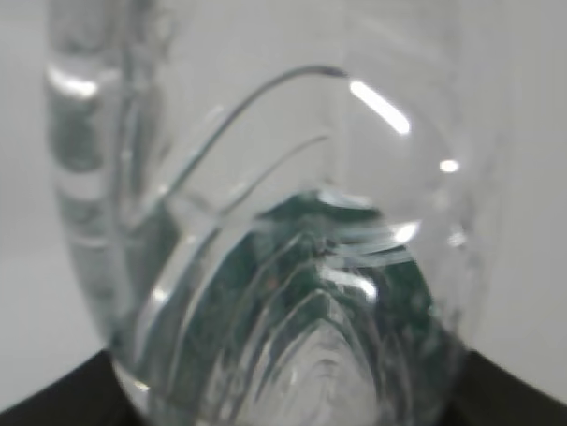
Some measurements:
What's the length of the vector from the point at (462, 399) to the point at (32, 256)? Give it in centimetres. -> around 32.8 cm
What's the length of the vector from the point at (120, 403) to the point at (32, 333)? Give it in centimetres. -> around 33.0 cm
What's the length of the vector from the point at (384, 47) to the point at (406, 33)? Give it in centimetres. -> around 2.0 cm
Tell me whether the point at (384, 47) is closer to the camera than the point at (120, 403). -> nope
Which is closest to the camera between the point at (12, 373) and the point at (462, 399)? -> the point at (462, 399)
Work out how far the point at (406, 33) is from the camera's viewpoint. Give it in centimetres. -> around 34.3 cm
